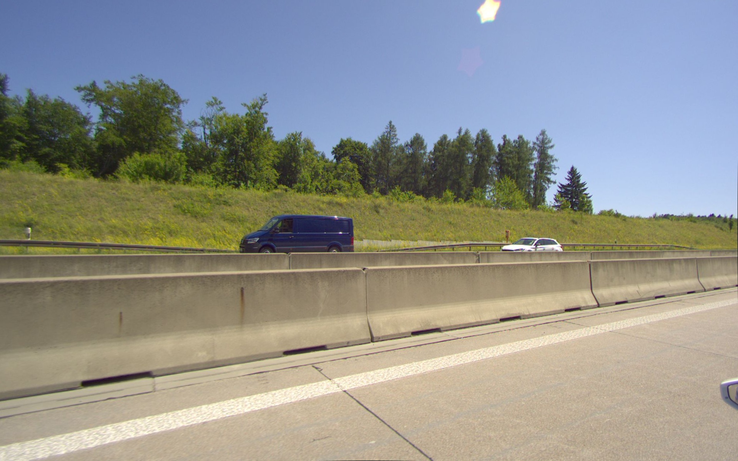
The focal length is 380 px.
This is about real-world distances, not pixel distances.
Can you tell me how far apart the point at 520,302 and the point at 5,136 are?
239 ft

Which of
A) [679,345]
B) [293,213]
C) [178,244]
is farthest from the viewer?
[293,213]

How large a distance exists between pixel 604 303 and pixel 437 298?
452 centimetres

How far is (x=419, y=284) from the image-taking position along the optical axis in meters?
6.07

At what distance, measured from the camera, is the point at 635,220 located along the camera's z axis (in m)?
69.0

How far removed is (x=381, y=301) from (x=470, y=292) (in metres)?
1.90

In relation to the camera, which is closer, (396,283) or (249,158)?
(396,283)

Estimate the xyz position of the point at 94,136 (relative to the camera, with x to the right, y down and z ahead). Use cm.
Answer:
(-4491, -1515, 6138)

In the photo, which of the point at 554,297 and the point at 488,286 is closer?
the point at 488,286

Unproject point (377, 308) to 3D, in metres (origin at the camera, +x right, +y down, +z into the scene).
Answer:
(0.08, 1.08, 5.63)

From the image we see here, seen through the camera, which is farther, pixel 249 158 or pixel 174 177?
pixel 249 158

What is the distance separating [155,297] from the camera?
4147 mm

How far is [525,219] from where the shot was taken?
50999 millimetres

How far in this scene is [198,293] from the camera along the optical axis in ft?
14.3

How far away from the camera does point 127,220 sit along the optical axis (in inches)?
998

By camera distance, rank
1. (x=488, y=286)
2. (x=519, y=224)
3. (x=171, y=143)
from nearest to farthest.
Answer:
(x=488, y=286) < (x=519, y=224) < (x=171, y=143)

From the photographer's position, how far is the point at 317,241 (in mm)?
19822

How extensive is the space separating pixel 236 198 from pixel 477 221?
1082 inches

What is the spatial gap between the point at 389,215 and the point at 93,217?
24.6 meters

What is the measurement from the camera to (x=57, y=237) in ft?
61.4

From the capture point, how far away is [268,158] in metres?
57.7

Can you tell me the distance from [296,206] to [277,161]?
159 feet

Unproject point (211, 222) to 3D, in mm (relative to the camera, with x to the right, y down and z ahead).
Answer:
(-11982, -804, 28220)
